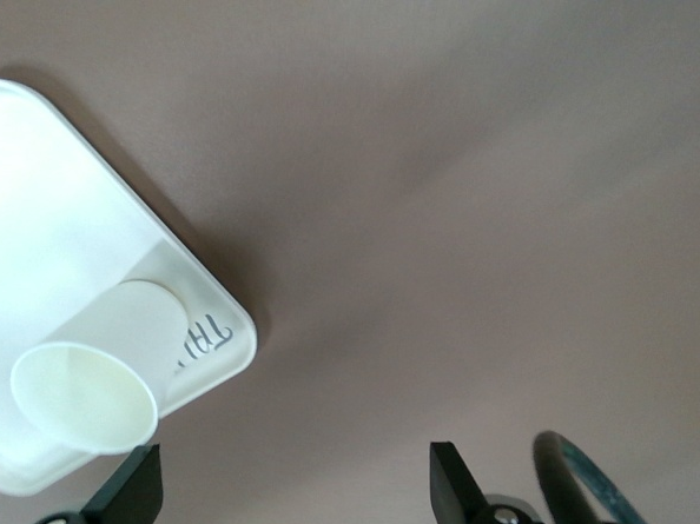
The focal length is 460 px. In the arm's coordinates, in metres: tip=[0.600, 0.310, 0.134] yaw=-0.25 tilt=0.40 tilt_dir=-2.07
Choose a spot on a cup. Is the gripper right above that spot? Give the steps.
Cup: pixel (80, 397)
Going straight down, the gripper lands at: (328, 274)
Error right in the picture ~ -0.140 m
Error up in the picture ~ -0.054 m
Picture right, in the arm's axes = (cos(yaw), sin(yaw)) = (cos(-0.25), sin(-0.25)) = (0.969, -0.247)
Picture up, in the arm's axes = (-sin(yaw), cos(yaw)) = (0.247, 0.969)
Move = error right * picture right + error up * picture up = -0.140 * (0.969, -0.247) + (-0.054) * (0.247, 0.969) = (-0.149, -0.018) m
New position = tip + move = (0.600, 0.310) + (-0.149, -0.018) = (0.451, 0.292) m
Distance to move = sqrt((-0.149)**2 + (-0.018)**2) = 0.150 m
Lined up (within 0.02 m)? 0.150 >= 0.02, so no
